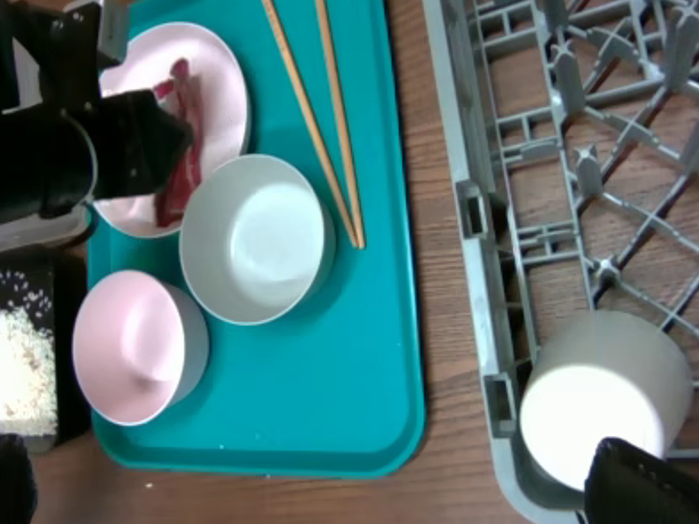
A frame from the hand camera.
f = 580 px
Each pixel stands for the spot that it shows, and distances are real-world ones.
Straight-line distance, the spot at (342, 312) to the spot at (429, 206): 10 cm.
The vector from the spot at (22, 210) to the spot at (29, 272) has a length of 29 cm.
Measured from the camera, the spot at (22, 210) is 31 cm away.
Looking at the spot at (29, 272) and the spot at (320, 471), the camera sits closer to the spot at (320, 471).
